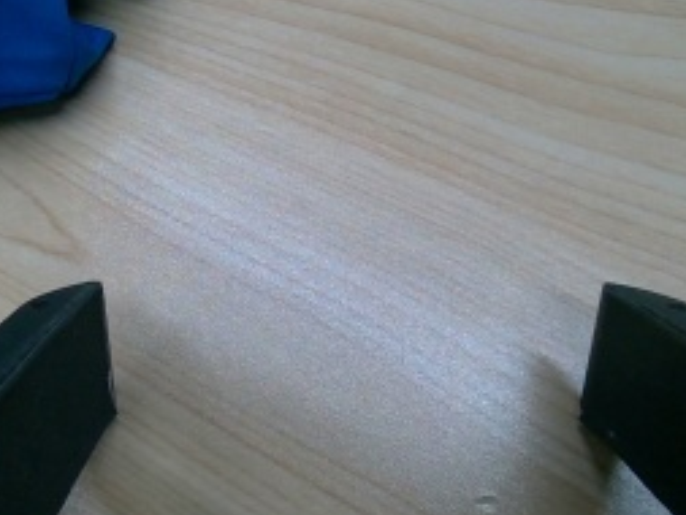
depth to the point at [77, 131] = 12.7 cm
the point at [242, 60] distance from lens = 14.1 cm
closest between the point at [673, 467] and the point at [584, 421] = the point at [673, 467]
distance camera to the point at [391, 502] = 9.5 cm
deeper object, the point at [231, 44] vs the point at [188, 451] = the point at [231, 44]
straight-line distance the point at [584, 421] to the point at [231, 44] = 11.3 cm
